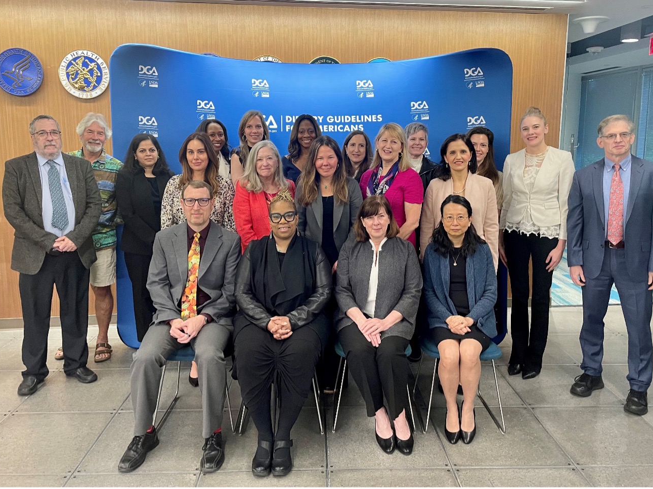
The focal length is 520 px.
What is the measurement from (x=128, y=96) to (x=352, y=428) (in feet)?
9.22

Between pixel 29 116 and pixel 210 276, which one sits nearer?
pixel 210 276

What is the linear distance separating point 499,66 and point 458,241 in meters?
1.78

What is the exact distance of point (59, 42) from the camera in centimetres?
435

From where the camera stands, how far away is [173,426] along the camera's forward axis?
3.06 m

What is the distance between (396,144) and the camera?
10.9 ft

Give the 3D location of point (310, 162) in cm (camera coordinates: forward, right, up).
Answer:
(330, -10, 52)

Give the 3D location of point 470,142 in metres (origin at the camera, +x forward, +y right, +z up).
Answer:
(3.32, 0.92, 0.65)

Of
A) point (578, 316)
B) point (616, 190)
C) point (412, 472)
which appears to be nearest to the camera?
point (412, 472)

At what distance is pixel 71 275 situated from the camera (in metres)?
3.54

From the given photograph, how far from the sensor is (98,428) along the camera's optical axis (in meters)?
3.02

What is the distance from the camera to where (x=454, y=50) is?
15.5 ft

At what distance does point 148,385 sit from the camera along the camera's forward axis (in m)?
2.69

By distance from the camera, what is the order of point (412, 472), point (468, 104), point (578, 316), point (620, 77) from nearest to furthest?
point (412, 472), point (468, 104), point (578, 316), point (620, 77)

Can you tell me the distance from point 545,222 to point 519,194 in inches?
9.8

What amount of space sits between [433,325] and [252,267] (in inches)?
43.4

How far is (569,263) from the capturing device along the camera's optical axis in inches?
133

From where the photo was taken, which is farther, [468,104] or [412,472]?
[468,104]

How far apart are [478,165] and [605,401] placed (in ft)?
5.74

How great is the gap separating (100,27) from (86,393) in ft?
9.71

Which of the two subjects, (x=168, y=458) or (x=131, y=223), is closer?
(x=168, y=458)

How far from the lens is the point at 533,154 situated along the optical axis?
3554 mm

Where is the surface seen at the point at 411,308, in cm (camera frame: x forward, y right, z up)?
(296, 48, -37)
